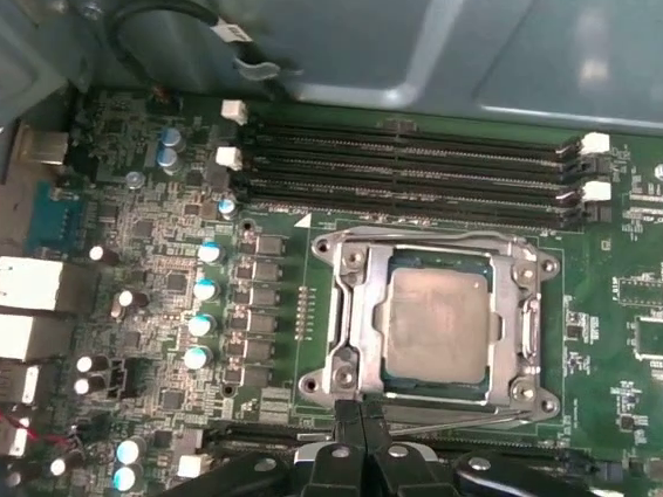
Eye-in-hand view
Question: Quick check: how far is the spot at pixel [286, 326] from the spot at pixel [628, 5], in mm? Leave out the unit.
Answer: 155

Question: How far from the camera would you say the spot at pixel [18, 131] is, in mm? Leave out the unit.
Answer: 166

Question: Depth of the spot at pixel [49, 280] from the viewer, in mm? Leave out the unit.
Answer: 158

Question: How far from the camera would you say the spot at pixel [328, 198] is, in mm? Leave out the unit.
Answer: 195

Question: What's the camera depth reading for the spot at pixel [628, 5], in mm? Leave out the unit.
Answer: 133

Question: How far from the camera would you say the spot at pixel [286, 326] is, in mm? Leave out the unit.
Answer: 187

Question: Compute the depth of the spot at pixel [319, 494] in camera coordinates. I need it in mm. Leave out the unit.
Answer: 89

